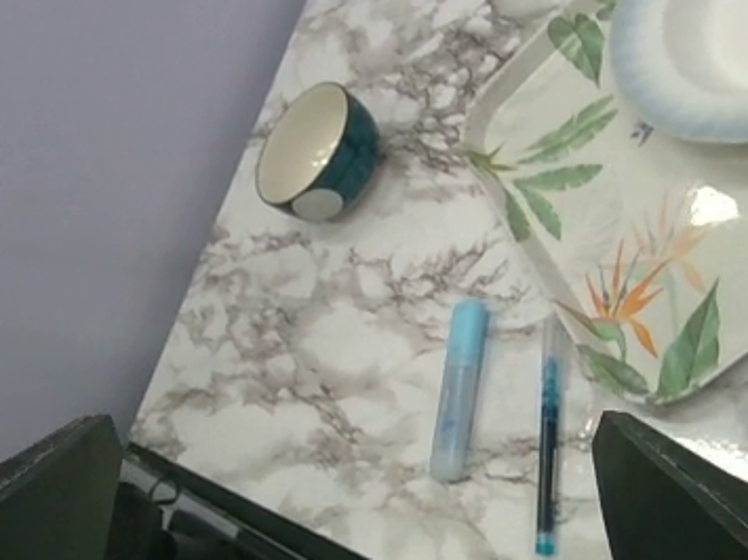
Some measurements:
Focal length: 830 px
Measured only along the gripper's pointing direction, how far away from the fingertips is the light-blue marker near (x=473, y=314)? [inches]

10.8

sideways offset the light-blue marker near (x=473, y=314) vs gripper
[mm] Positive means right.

+64

